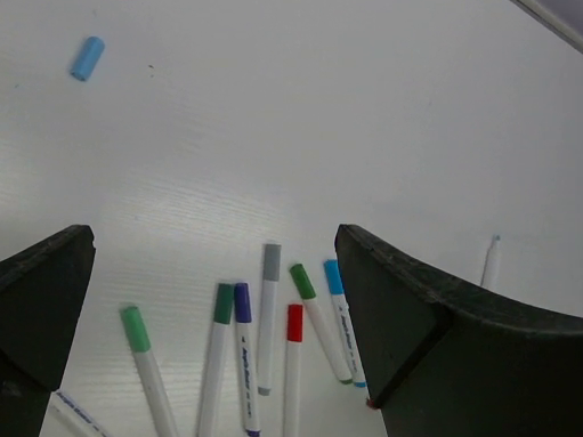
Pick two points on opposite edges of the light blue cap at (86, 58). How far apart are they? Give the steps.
Physical size ~ 3.3 cm
Edges: (76, 79), (98, 37)
Apparent size = sqrt((98 - 76)**2 + (79 - 37)**2) = 47 px
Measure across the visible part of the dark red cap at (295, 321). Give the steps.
Physical size ~ 3.1 cm
Edges: (295, 304), (295, 341)
Apparent size = 341 - 304 = 37 px
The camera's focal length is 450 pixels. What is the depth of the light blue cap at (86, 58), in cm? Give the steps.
Depth = focal length * physical size / apparent size = 450 * 3.3 / 47 = 31.6 cm
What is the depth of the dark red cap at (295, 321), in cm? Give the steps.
Depth = focal length * physical size / apparent size = 450 * 3.1 / 37 = 37.7 cm
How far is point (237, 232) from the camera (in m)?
0.362
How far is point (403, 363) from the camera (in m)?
0.093
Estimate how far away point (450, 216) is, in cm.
49.7
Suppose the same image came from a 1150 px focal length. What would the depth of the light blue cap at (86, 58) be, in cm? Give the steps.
Depth = focal length * physical size / apparent size = 1150 * 3.3 / 47 = 80.7 cm
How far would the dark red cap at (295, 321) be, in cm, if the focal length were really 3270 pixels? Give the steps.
Depth = focal length * physical size / apparent size = 3270 * 3.1 / 37 = 274.0 cm
